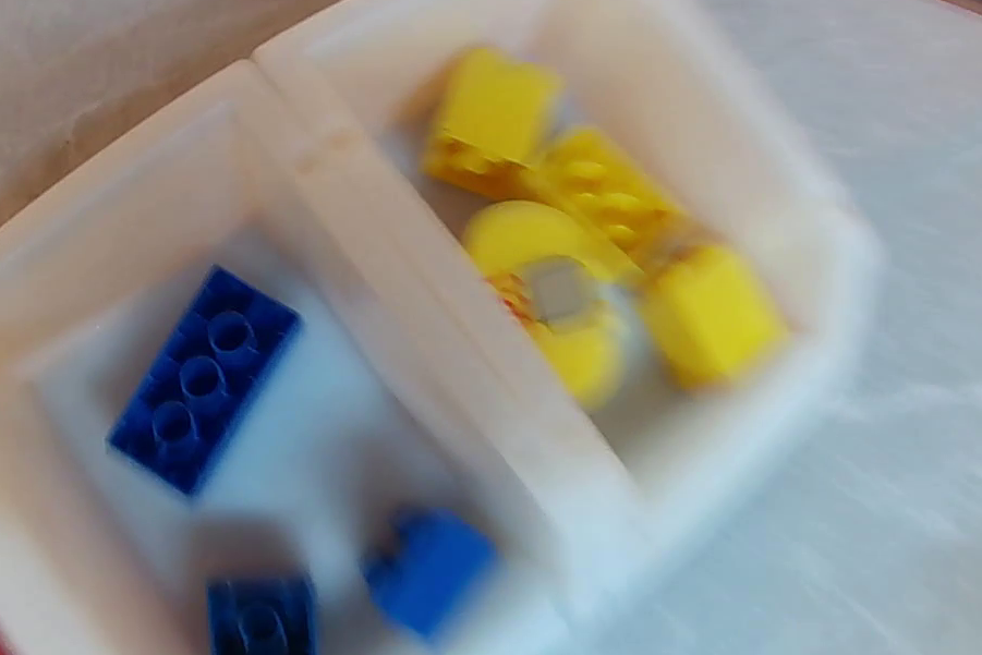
If the yellow lego at (497,104) and the dark blue lego at (206,375) are sorted by x with reverse=True, which ends up last, the yellow lego at (497,104) or the dark blue lego at (206,375)? Answer in JSON.
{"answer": "the dark blue lego"}

Would moving the gripper rightward in the image take it from the blue brick at (259,619) toward the yellow lego at (497,104)? Answer in JSON.
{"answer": "yes"}

Would the dark blue lego at (206,375) survive a crop that discards the left half of the image? Answer in JSON.
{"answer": "no"}

